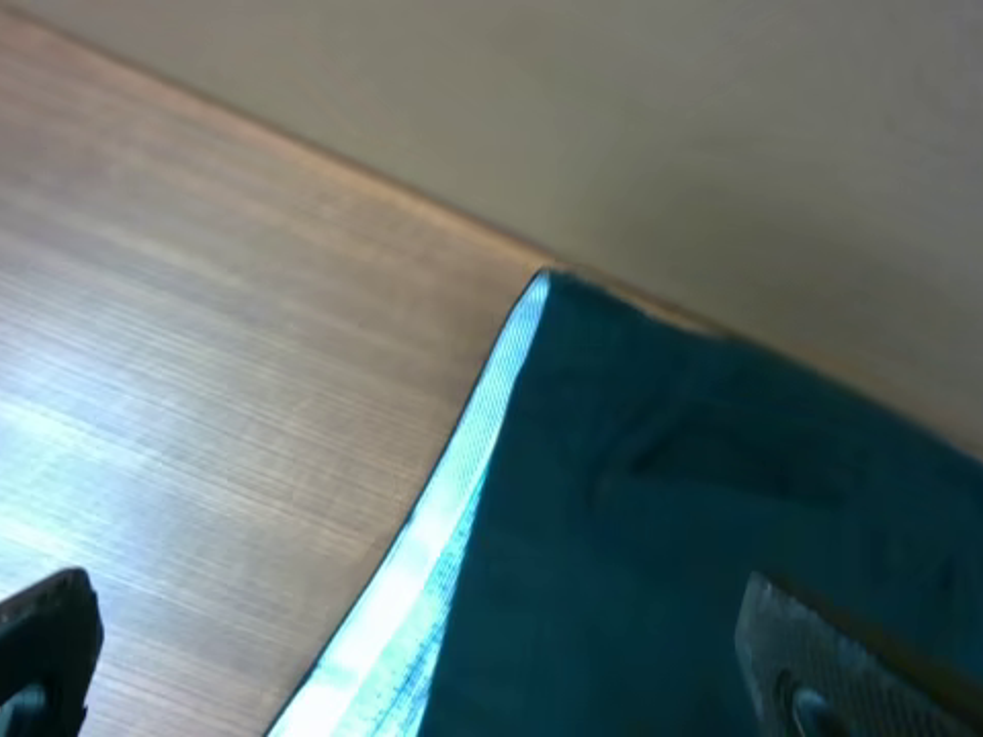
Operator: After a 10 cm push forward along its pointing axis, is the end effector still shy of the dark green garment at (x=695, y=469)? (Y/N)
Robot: Y
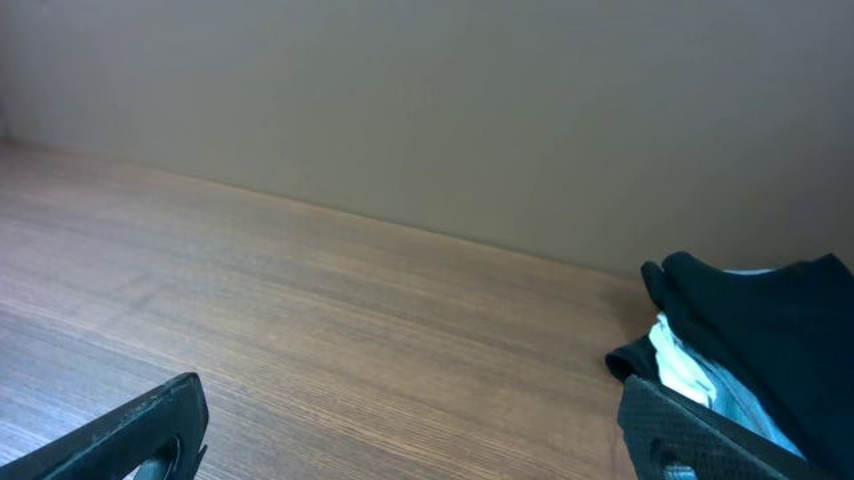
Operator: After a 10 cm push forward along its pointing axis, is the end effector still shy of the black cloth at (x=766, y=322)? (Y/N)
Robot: Y
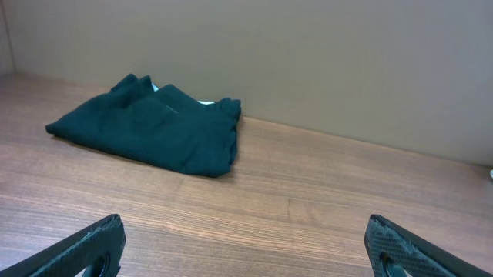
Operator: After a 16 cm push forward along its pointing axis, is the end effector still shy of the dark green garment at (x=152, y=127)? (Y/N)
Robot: Y
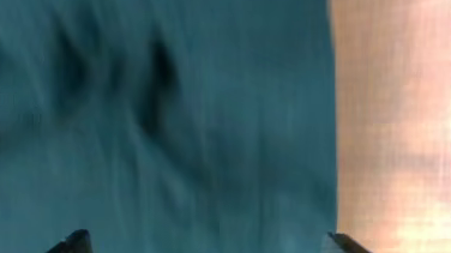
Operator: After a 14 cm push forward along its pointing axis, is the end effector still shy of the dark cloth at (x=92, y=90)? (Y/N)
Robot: N
